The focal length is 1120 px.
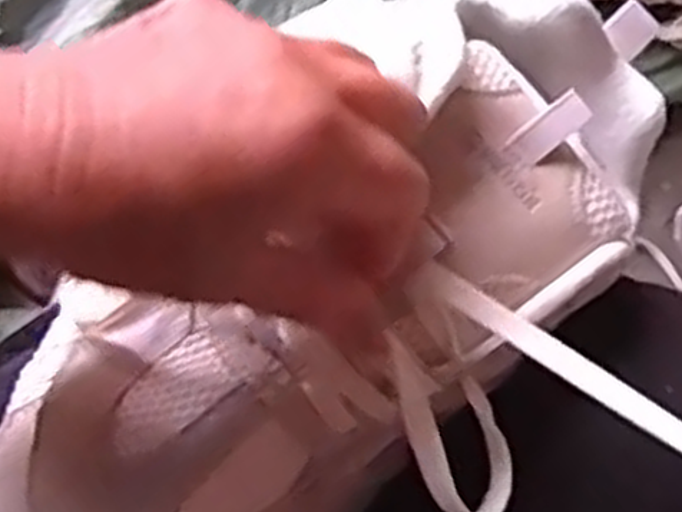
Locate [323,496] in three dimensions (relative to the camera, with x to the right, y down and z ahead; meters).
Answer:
(-0.006, 0.078, 0.361)

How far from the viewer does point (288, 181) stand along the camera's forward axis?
0.889ft

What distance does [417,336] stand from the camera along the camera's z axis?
334 millimetres

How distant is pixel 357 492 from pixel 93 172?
16.1 cm

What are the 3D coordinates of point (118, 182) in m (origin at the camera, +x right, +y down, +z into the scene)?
(-0.052, -0.017, 0.262)

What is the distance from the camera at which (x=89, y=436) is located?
33.0 centimetres

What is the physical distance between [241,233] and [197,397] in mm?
73

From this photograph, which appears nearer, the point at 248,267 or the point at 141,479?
the point at 248,267

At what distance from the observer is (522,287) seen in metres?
0.338

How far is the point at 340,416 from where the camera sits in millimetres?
340

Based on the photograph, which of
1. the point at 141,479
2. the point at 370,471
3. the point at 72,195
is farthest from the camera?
the point at 370,471

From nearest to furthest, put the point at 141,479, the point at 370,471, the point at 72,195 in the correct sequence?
the point at 72,195 → the point at 141,479 → the point at 370,471

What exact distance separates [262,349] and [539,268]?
8.7cm

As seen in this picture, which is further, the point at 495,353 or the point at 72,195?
the point at 495,353

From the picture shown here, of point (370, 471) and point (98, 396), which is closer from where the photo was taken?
point (98, 396)

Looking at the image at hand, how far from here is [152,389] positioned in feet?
1.095

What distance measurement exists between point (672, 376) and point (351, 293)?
4.29 inches

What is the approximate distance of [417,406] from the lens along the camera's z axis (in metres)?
0.325

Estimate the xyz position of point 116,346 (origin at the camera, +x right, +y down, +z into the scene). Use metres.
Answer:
(-0.070, 0.028, 0.347)

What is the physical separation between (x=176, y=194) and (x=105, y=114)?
0.026m

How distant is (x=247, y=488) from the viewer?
0.334m

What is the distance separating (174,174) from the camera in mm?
264

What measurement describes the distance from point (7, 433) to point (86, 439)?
0.152ft
